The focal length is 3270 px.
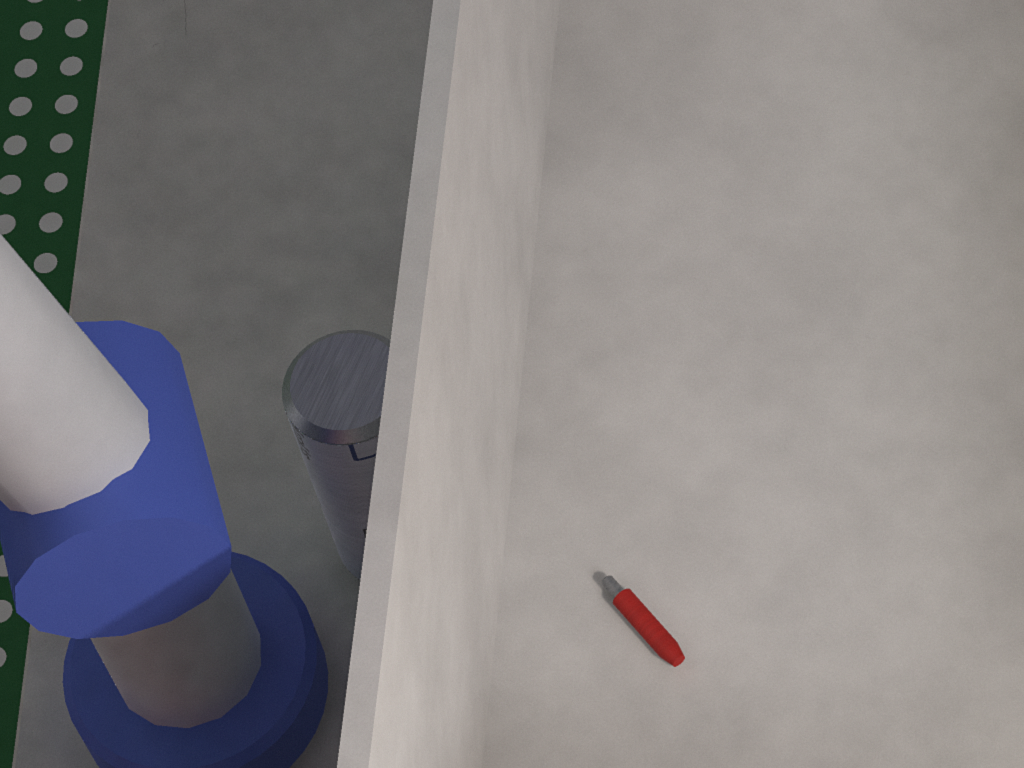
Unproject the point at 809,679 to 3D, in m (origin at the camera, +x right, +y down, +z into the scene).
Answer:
(0.123, 0.122, 1.350)

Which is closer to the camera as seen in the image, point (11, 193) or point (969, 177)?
point (969, 177)

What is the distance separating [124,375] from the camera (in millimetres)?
1208

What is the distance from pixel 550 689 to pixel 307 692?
0.102 metres

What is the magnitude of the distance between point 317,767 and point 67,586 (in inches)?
8.04

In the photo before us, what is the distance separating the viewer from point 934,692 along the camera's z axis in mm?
1340

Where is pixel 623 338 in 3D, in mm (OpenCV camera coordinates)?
(49, -20, 1447)

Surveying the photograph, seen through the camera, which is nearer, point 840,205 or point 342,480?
point 342,480

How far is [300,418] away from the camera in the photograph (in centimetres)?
129.4

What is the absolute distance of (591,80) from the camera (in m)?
1.521

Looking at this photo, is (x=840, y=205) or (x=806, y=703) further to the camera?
(x=840, y=205)

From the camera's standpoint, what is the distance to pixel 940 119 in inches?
58.45

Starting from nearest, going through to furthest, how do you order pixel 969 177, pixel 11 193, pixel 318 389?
1. pixel 318 389
2. pixel 969 177
3. pixel 11 193

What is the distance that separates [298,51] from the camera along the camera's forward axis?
5.105 feet

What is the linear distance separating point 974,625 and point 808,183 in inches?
9.22

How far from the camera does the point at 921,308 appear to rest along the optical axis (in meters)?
1.435

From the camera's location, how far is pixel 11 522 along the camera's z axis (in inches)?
46.99

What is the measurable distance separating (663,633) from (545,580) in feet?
0.200

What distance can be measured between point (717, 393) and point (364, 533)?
0.581ft

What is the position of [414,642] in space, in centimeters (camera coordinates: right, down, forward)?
(-3.6, 9.5, 119.8)

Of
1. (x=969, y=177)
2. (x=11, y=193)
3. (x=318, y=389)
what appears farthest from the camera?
(x=11, y=193)

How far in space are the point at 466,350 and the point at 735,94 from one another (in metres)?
0.267

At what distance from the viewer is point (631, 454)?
141.6cm
